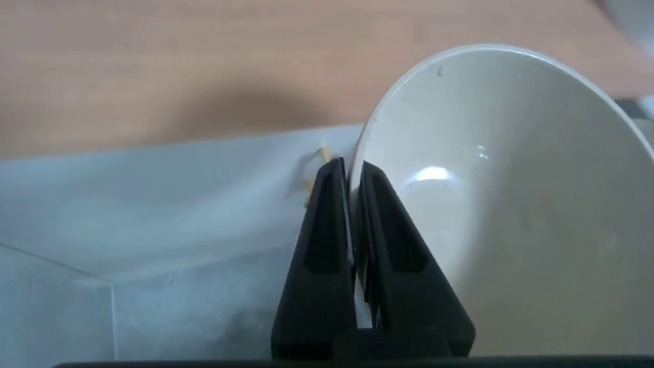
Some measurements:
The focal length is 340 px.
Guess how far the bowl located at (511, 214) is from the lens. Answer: I'd estimate 18.1 centimeters.
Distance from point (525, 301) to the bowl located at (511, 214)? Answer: Just about 4.5 centimeters.
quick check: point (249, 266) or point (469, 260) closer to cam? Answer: Pretty sure it's point (469, 260).
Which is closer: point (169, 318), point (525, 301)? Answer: Point (525, 301) is closer.
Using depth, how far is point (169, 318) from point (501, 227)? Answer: That's roughly 84.3 centimeters.
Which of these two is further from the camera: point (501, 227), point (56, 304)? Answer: Point (56, 304) is deeper.
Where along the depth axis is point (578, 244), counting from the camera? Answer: Roughly 16.4 centimeters from the viewpoint.
